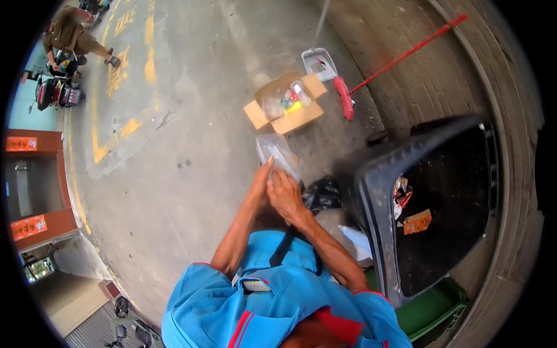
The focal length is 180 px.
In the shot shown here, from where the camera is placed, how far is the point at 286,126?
1084mm

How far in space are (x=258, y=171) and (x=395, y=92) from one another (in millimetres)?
1102

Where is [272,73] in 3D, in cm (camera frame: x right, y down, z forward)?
(-4.4, -76.5, 126.4)

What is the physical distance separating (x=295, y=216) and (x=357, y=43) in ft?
4.377

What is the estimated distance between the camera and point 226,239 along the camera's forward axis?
0.423 m

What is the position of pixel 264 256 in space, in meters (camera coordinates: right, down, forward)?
(-0.038, 0.251, 0.479)

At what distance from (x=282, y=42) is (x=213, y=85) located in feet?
2.320

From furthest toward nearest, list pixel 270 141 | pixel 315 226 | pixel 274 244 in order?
pixel 270 141
pixel 274 244
pixel 315 226

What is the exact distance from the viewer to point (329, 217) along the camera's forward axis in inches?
51.35

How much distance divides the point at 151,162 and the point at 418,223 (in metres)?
2.046

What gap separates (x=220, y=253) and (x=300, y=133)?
1035mm

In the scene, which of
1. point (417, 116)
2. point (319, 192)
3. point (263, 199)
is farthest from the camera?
point (319, 192)

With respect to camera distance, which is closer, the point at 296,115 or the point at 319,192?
the point at 296,115

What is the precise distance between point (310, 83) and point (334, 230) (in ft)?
3.640

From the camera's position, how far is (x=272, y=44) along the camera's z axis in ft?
4.220

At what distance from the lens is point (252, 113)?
1.062m

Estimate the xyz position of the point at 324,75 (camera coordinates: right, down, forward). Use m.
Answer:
(0.358, -0.714, 1.183)

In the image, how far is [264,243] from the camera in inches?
20.93

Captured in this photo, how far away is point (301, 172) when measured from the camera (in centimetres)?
129.7

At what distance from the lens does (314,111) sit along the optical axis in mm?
1062

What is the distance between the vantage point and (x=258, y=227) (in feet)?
1.996

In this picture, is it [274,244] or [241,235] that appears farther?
[274,244]

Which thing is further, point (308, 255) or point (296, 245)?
point (296, 245)
